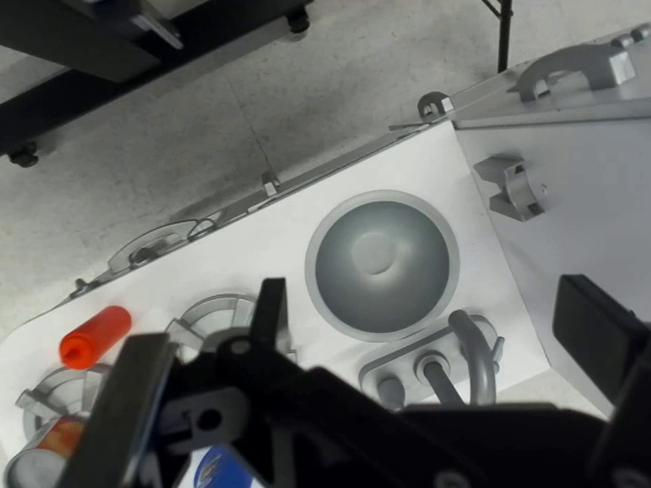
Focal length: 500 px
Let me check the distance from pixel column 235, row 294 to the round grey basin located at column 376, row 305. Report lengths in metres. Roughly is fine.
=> 0.15 m
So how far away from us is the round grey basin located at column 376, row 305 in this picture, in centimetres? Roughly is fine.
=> 55 cm
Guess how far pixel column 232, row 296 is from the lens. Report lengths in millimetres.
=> 531 mm
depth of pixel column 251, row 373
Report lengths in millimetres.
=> 105 mm
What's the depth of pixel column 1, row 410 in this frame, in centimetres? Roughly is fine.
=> 55 cm
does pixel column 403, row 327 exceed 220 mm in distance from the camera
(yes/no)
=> Yes
